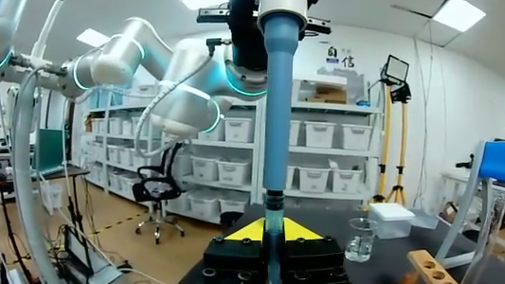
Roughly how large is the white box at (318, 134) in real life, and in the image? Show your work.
True span ~ 24.8 cm
Edges: (306, 134), (333, 134)
Span in pixels = 333 - 306 = 27 px
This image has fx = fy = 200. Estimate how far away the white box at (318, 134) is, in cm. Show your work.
Distance = focal length * true span / span in pixels = 200 * 24.8 / 27 = 183.7 cm
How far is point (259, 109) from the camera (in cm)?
188.3
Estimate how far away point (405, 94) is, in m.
1.647
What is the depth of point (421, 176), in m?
2.066
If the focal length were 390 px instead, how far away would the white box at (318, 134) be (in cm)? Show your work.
Distance = focal length * true span / span in pixels = 390 * 24.8 / 27 = 358.2 cm
